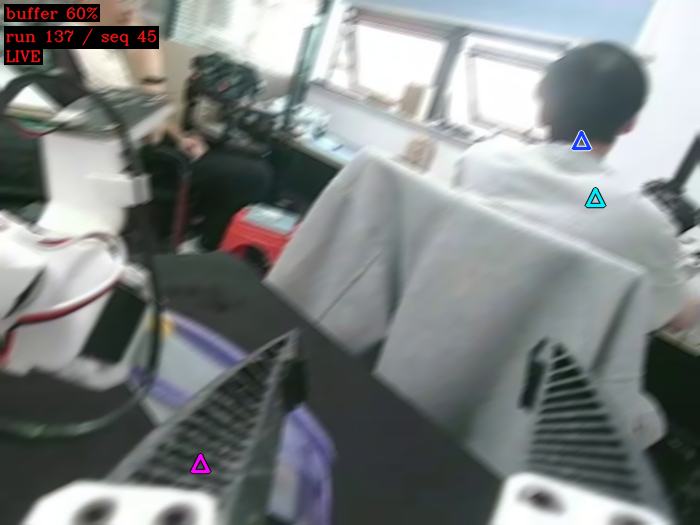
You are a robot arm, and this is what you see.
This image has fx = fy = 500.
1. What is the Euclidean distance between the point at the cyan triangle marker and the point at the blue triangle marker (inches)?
5.5
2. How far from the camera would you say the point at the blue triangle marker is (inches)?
31.6
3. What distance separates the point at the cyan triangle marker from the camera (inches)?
28.0
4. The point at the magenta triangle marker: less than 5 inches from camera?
Yes.
